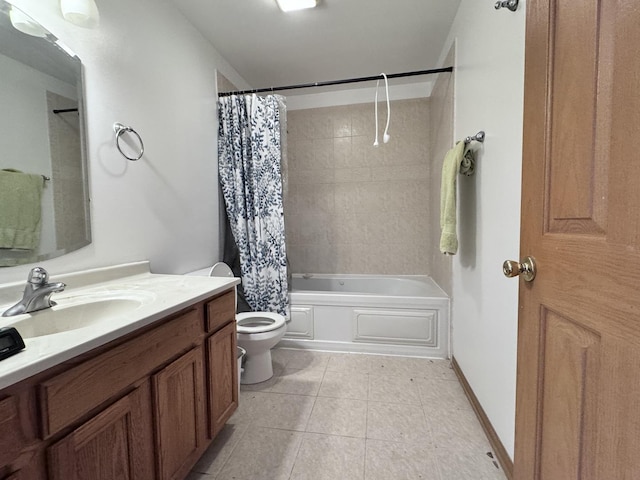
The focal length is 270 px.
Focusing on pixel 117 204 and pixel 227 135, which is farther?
pixel 227 135

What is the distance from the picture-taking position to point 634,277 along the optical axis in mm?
469

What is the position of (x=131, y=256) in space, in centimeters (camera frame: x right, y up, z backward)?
(-97, -9, -141)

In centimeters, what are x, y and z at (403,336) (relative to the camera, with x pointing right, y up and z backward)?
(67, -77, -218)

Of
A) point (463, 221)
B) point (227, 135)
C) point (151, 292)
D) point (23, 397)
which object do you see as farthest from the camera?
point (227, 135)

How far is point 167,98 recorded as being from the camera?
65.9 inches

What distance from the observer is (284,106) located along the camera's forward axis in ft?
7.17

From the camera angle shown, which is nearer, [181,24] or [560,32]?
[560,32]

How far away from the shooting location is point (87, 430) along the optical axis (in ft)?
2.24

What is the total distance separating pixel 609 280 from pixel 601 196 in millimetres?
163

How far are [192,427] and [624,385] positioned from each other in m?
1.28

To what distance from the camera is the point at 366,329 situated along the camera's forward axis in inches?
87.8

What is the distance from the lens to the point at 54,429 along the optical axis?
24.0 inches

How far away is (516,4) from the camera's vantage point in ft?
3.31

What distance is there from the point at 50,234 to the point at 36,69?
0.63 meters

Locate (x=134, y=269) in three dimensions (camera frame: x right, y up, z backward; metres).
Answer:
(-0.94, -0.15, -1.39)

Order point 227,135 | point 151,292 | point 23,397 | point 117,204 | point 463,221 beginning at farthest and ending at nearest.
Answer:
point 227,135 > point 463,221 > point 117,204 > point 151,292 > point 23,397

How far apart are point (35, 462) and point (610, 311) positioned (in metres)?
1.20

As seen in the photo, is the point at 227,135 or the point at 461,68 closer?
the point at 461,68

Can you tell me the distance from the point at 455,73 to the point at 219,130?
1810 millimetres

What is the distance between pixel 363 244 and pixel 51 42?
260 cm

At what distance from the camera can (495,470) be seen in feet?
3.84

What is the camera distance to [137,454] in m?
0.82
